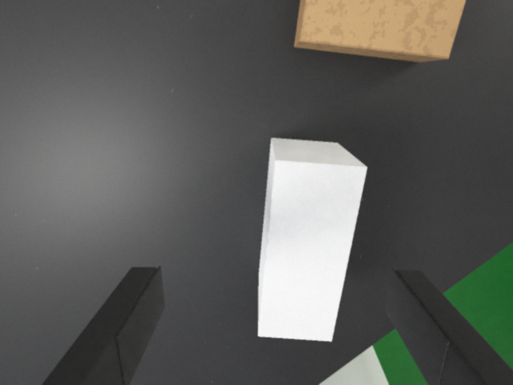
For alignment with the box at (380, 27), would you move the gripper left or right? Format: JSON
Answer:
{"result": "right"}
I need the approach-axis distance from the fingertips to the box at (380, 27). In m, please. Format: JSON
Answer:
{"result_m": 0.05}
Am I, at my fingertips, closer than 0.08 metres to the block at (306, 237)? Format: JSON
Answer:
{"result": true}
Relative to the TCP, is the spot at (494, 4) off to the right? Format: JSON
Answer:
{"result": true}
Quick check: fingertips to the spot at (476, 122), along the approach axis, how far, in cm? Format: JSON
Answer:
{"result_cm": 8}
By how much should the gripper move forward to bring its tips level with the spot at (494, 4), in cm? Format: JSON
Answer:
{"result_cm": 8}
